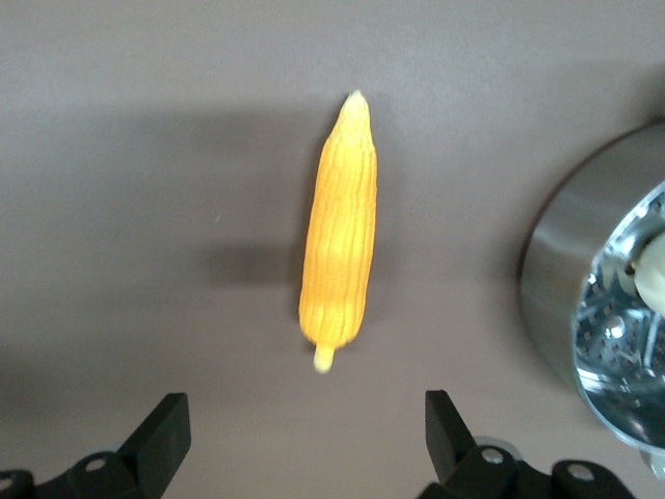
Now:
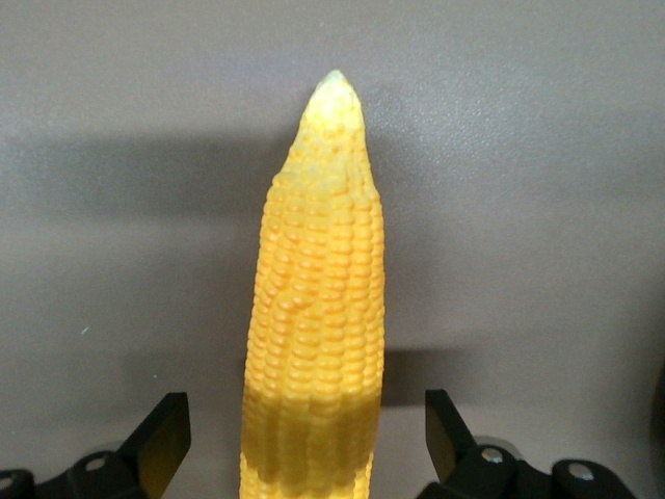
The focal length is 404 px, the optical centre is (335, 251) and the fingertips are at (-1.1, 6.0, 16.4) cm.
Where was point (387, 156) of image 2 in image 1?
[380, 130]
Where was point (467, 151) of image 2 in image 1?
[421, 128]
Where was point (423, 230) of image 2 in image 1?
[397, 168]
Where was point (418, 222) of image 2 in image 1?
[395, 165]
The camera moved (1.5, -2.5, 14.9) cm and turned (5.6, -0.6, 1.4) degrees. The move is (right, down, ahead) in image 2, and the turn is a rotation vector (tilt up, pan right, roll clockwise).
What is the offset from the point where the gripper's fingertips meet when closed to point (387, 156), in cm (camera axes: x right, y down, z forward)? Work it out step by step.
In image 1: (380, 130)
Lens distortion: small, but the parallax is too slight for a reliable depth
Depth by eye ≈ 14.5 cm
Right of the camera = (x - centre x) × depth / focal length = (387 - 335) × 14.5 / 404 = 1.9 cm
Down from the camera = (y - centre y) × depth / focal length = (156 - 251) × 14.5 / 404 = -3.4 cm
Offset = (right, down, depth) - fingertips = (1.9, -3.4, 14.5) - (-1.1, 6.0, 16.4) = (3.0, -9.4, -1.9) cm
If I closed now, would that point be between the fingertips? no
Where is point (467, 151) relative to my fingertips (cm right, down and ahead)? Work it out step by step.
In image 1: (421, 128)
Lens distortion: small
With the camera's turn undone = (421, 128) rotated by (-5.6, 0.6, -1.4) degrees = (421, 168)
Disparity in x = 421 - 467 = -46 px
Pixels from centre = 421 - 335 = 86 px
Depth = (focal length × move right - pixels from centre × move ahead) / disparity = (404 × 1.5 - 86 × 14.9) / (-46) = (606 - 1281.4) / (-46) = -675.4 / (-46) = 14.7 cm
Right of the camera = (x - centre x) × depth / focal length = (467 - 335) × 14.7 / 404 = 4.8 cm
Down from the camera = (y - centre y) × depth / focal length = (151 - 251) × 14.7 / 404 = -3.6 cm
Offset = (right, down, depth) - fingertips = (4.8, -3.6, 14.7) - (-1.1, 6.0, 16.4) = (5.9, -9.6, -1.7) cm
If I closed now, would that point be between the fingertips? no
